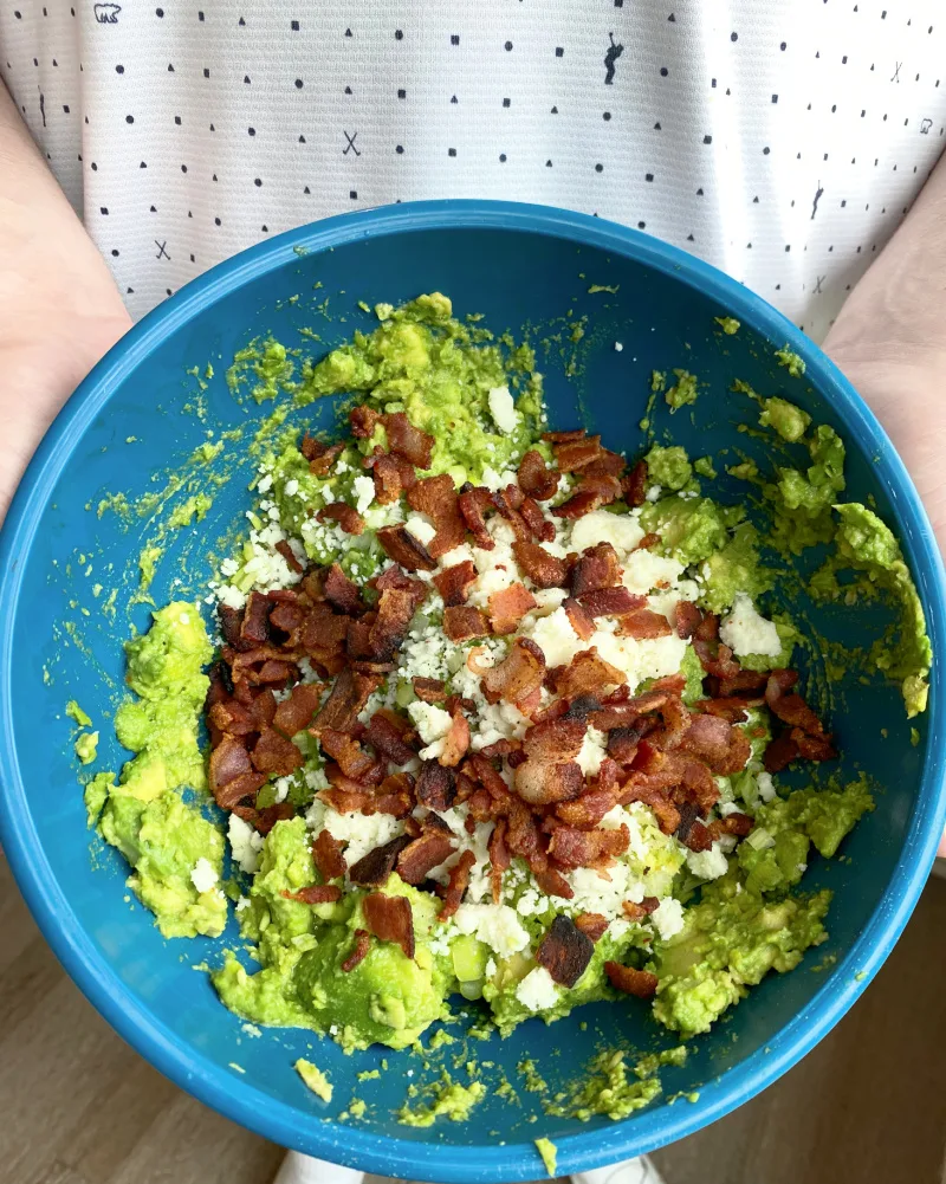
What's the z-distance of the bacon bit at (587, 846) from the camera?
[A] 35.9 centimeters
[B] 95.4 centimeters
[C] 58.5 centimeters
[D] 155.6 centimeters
[A] 35.9 centimeters
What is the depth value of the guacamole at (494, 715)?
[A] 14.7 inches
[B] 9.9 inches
[A] 14.7 inches
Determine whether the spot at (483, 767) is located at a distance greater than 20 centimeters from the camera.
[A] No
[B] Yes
[B] Yes
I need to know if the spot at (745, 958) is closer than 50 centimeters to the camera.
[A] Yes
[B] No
[A] Yes
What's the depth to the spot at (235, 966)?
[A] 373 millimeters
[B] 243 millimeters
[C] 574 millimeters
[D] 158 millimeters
[A] 373 millimeters
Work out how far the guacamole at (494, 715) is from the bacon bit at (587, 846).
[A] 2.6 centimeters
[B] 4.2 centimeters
[B] 4.2 centimeters
